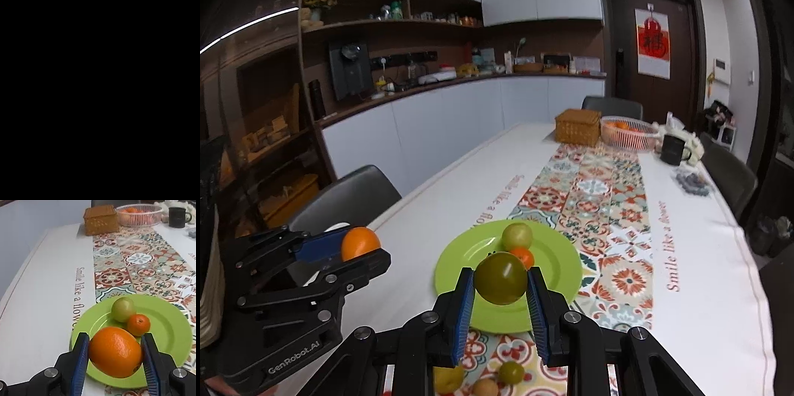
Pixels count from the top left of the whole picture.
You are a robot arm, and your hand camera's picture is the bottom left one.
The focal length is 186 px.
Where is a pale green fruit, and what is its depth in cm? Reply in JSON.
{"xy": [123, 309], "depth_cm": 35.0}
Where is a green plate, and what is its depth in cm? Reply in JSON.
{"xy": [170, 327], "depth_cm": 34.3}
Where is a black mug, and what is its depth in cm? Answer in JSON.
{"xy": [178, 216], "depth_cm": 81.5}
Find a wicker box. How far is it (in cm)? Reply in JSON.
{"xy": [100, 219], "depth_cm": 81.5}
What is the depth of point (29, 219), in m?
1.72
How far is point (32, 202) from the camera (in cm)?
162.7
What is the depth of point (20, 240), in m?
1.64
